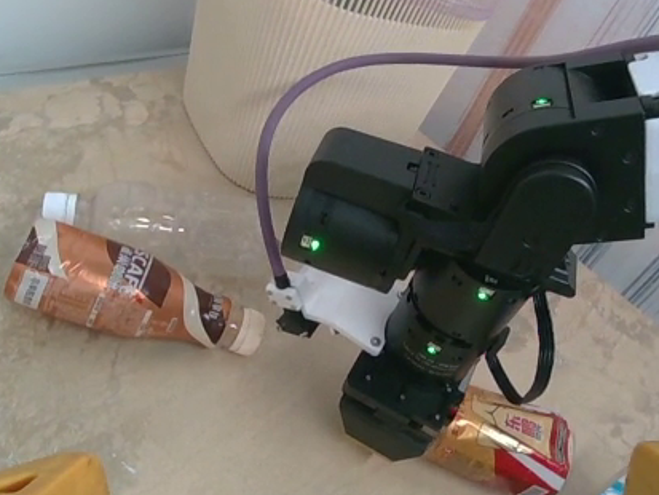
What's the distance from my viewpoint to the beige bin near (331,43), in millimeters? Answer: roughly 478 millimeters
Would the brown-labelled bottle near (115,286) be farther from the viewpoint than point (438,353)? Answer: yes
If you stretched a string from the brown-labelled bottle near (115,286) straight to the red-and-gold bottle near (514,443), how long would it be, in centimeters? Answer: roughly 27.8 centimeters
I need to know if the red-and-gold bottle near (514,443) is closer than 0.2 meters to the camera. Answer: no
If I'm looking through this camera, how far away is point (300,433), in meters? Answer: roughly 0.424 meters
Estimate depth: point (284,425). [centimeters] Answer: roughly 42.4 centimeters
